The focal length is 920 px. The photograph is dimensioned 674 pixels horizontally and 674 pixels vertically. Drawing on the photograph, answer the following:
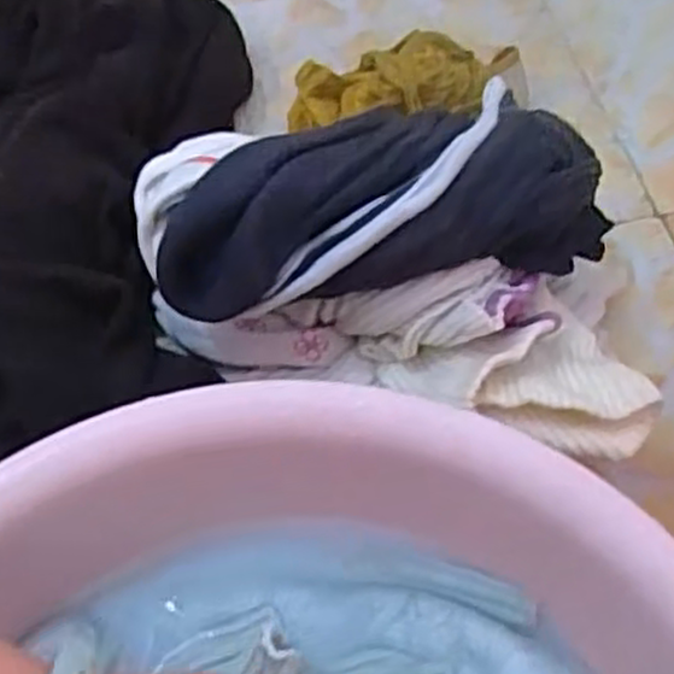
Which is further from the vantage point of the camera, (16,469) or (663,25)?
(663,25)

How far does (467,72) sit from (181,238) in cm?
25.9

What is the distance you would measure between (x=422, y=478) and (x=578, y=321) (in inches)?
6.33

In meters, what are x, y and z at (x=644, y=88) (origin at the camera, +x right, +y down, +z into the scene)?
(0.232, -0.187, 0.687)

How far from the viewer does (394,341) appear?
49.5cm

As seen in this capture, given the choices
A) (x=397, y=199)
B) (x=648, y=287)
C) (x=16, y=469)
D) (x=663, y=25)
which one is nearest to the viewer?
(x=16, y=469)

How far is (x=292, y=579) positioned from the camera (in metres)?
0.433

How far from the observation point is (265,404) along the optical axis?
395 mm

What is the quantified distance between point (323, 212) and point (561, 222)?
12.0 centimetres

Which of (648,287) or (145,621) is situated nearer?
(145,621)

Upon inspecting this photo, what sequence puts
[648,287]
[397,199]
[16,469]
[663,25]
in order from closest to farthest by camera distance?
[16,469], [397,199], [648,287], [663,25]

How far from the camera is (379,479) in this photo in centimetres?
40.5

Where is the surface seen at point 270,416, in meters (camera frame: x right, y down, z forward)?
(-0.028, 0.034, 0.394)

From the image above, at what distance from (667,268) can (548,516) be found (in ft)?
0.928

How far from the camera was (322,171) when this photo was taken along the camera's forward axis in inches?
16.87

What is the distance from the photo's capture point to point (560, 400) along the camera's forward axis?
0.461m

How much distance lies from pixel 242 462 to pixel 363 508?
0.202ft

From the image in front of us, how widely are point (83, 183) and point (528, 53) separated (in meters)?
0.359

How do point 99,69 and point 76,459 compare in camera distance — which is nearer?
point 76,459

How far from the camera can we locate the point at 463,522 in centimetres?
41.4

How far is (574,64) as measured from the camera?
0.695 m

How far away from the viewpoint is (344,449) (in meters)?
0.396

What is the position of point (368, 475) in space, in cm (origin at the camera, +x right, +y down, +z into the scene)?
(1.4, 6.1, 40.4)
